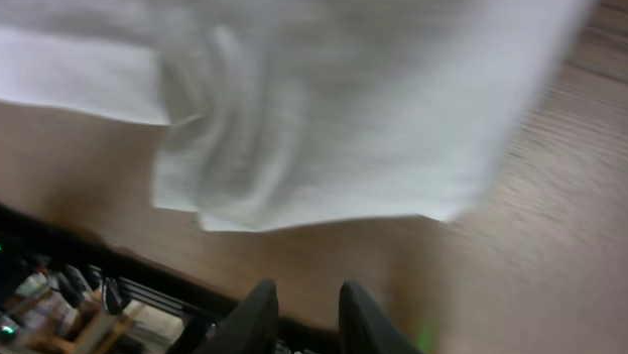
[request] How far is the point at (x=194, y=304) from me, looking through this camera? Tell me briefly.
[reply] The depth is 36.5 cm.
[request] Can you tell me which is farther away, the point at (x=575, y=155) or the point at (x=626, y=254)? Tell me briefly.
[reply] The point at (x=626, y=254) is deeper.
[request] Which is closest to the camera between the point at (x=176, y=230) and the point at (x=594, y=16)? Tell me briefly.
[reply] The point at (x=594, y=16) is closer to the camera.
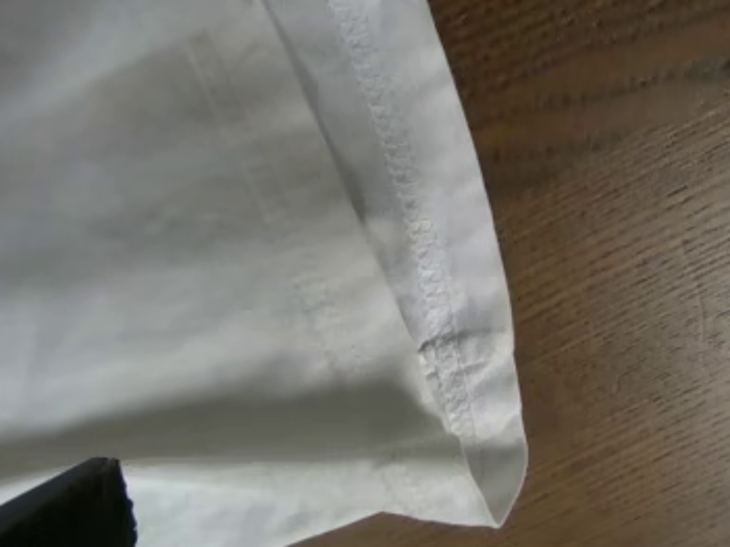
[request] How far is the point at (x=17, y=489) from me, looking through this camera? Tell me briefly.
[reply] The depth is 18.6 cm.
